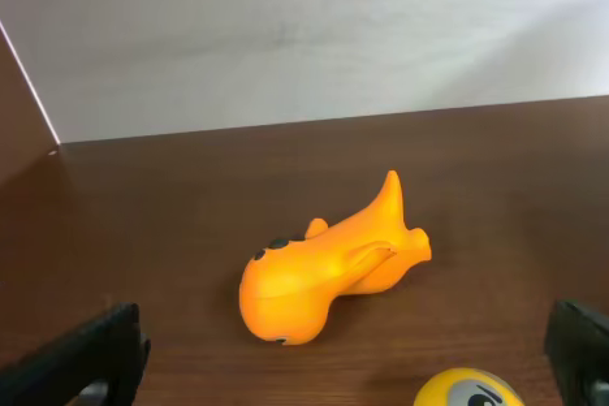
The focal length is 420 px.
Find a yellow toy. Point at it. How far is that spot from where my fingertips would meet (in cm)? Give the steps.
Where the fingertips would meet: pixel (346, 322), depth ≈ 9.5 cm
Yellow toy: pixel (353, 257), depth ≈ 28.3 cm
Forward = object depth - fingertip depth = 28.3 - 9.5 = 18.8 cm
Right of the fingertips ≈ 0.3 cm
Down from the fingertips ≈ 2.2 cm
Total distance = sqrt(forward^2 + right^2 + down^2) = sqrt(18.8^2 + 0.3^2 + 2.2^2) = 18.9 cm
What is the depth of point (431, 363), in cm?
27.0
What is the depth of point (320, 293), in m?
0.275
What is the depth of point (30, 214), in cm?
49.6
